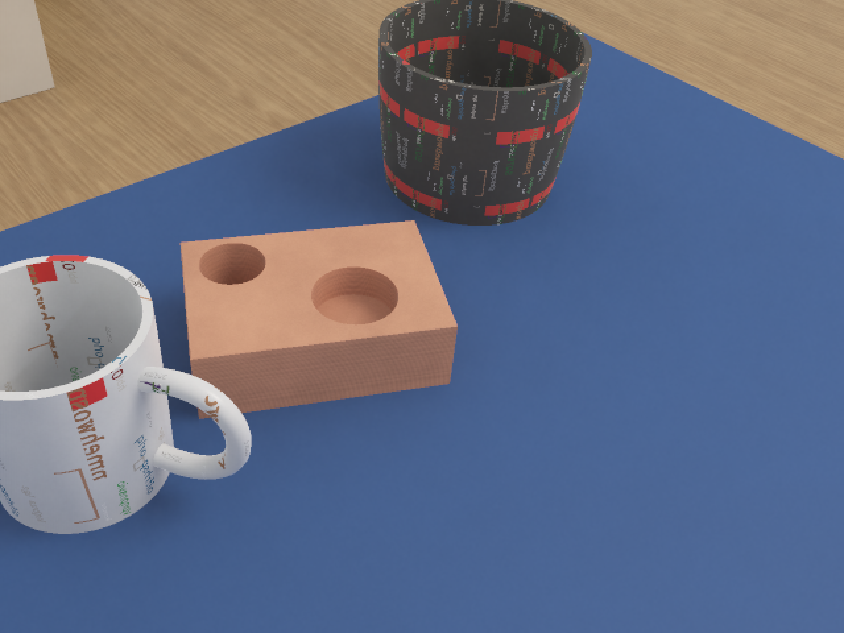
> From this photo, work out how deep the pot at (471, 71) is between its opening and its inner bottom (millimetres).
92
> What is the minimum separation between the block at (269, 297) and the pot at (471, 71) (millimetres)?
54
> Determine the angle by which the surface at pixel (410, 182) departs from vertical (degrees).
7
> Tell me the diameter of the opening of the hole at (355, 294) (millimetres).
42
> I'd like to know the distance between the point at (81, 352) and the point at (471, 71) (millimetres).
327
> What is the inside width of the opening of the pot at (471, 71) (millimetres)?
117
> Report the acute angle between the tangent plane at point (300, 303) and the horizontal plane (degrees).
0
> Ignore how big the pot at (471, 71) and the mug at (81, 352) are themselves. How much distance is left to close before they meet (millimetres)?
203
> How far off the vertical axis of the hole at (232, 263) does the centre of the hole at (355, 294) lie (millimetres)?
64
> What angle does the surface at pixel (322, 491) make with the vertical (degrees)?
90
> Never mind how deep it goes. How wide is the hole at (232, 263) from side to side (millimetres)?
33
